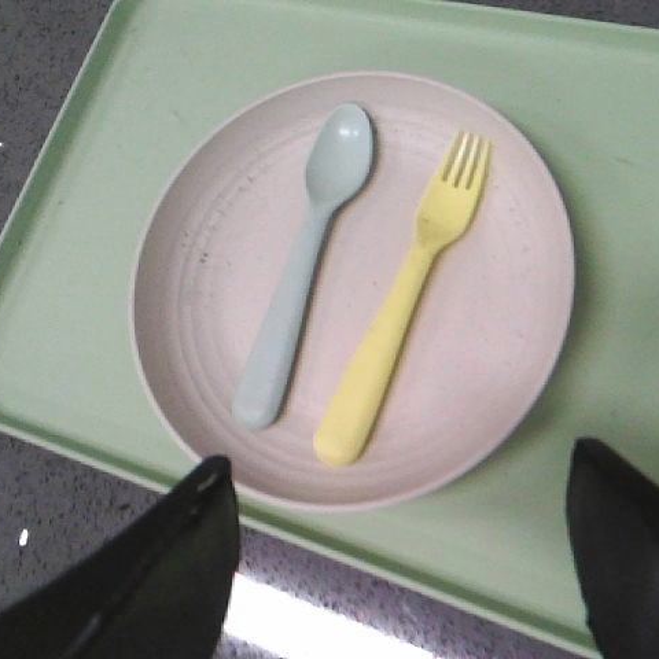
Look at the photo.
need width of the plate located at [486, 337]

0.197 m

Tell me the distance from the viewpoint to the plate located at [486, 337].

0.299 m

